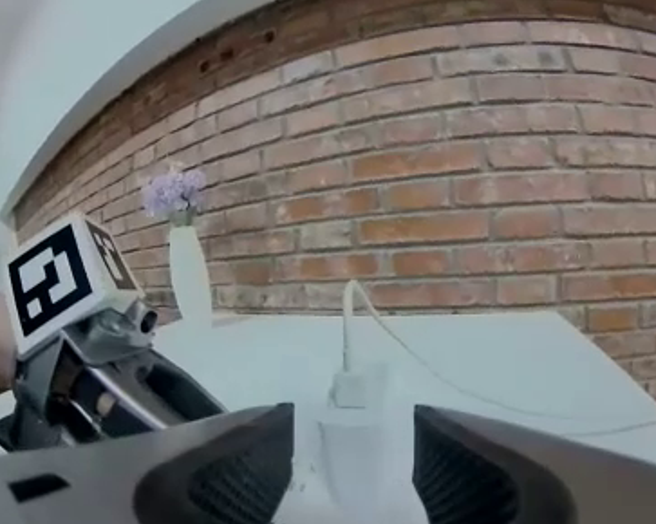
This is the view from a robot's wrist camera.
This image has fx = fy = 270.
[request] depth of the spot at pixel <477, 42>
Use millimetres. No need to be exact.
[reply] 380 mm
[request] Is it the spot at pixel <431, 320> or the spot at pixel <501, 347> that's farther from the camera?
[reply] the spot at pixel <431, 320>
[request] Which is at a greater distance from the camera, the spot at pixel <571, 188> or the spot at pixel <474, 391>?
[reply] the spot at pixel <571, 188>
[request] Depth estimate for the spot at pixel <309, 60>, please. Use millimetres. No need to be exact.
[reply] 499 mm
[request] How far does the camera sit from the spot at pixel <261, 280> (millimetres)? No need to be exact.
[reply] 607 mm
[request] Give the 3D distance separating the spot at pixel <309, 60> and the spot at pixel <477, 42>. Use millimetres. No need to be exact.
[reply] 328 mm
